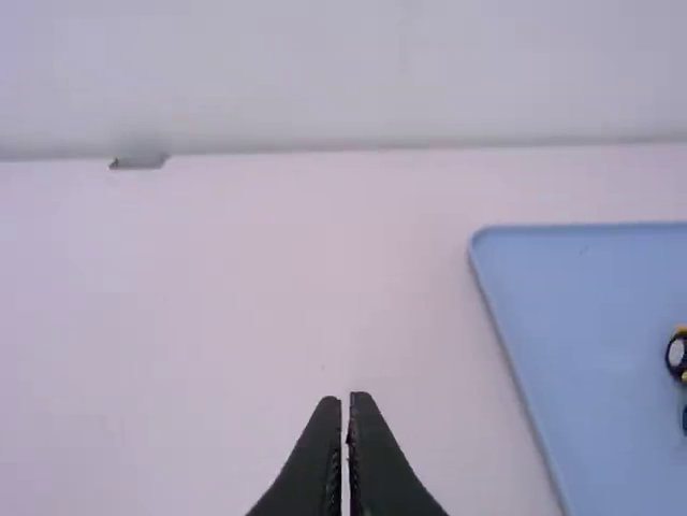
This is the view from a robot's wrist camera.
Q: How far away from the viewer does the spot at column 405, row 298 sit?
a) 33.8 centimetres b) 48.0 centimetres
A: a
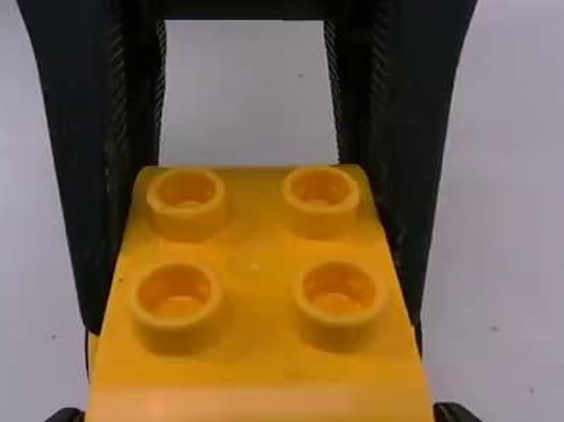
Q: How far away from the viewer does the spot at column 293, row 106 sit?
a) 12.2 centimetres b) 20.6 centimetres
A: b
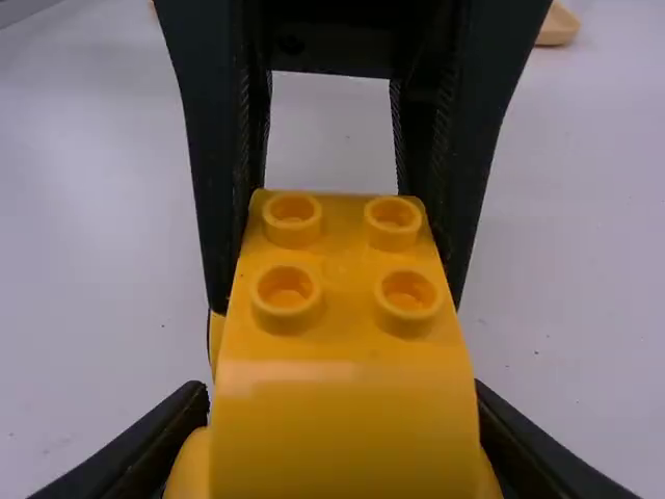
Q: How far away from the viewer does the spot at column 69, row 106 sit?
a) 45.4 centimetres b) 23.8 centimetres
A: b
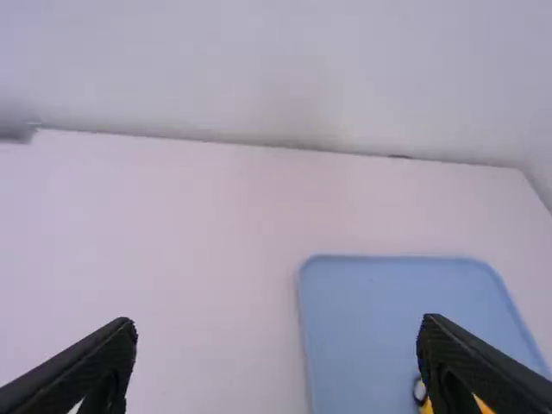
Q: How far away from the viewer does the spot at column 254, row 259 sit?
a) 158.0 centimetres b) 39.4 centimetres c) 62.6 centimetres d) 99.4 centimetres
A: b
